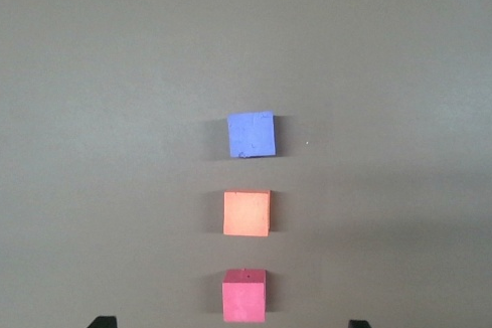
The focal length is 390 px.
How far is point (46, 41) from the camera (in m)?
0.58
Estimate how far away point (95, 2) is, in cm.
57.2
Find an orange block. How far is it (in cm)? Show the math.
Location: (247, 207)
Opposite edges: (225, 212), (269, 213)
Size in pixels = √((269 − 225)² + (213 − 212)²) = 44 px
Real size ≈ 6.1 cm
Distance from the camera = focal length × real size ÷ size in pixels = 390 × 6.1 ÷ 44 = 54.1 cm
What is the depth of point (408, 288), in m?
0.60
